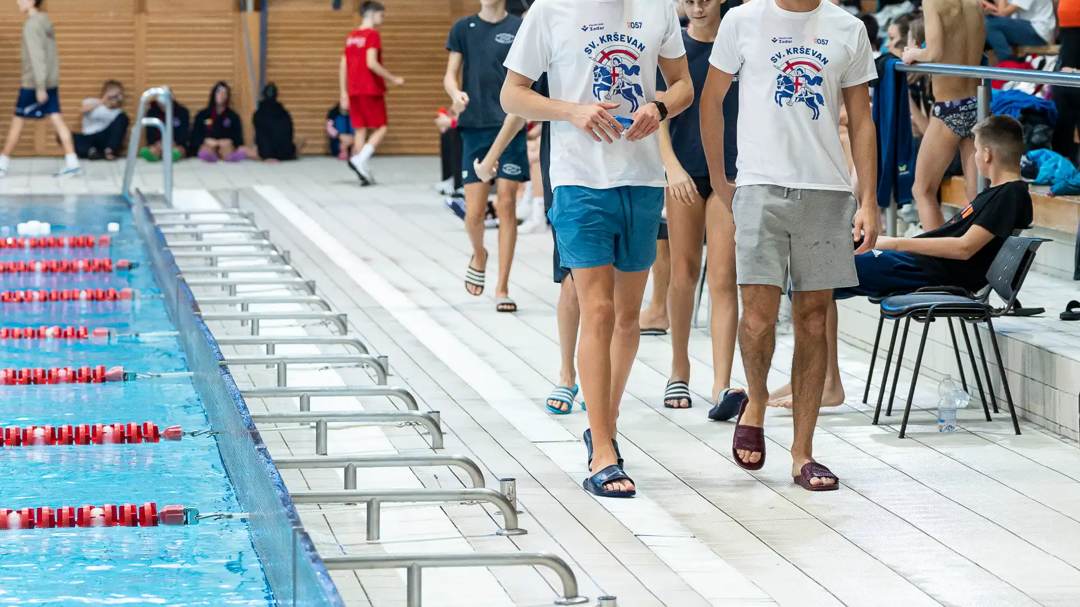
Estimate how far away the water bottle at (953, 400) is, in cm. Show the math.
Edges: (949, 375), (948, 432)
Real size ≈ 20.2 cm
Size in the image = √((949 − 948)² + (432 − 375)²) = 57 px
Focal length ≈ 3230 px
Distance = focal length × real size / size in the image = 3230 × 20.2 / 57 = 1144.7 cm
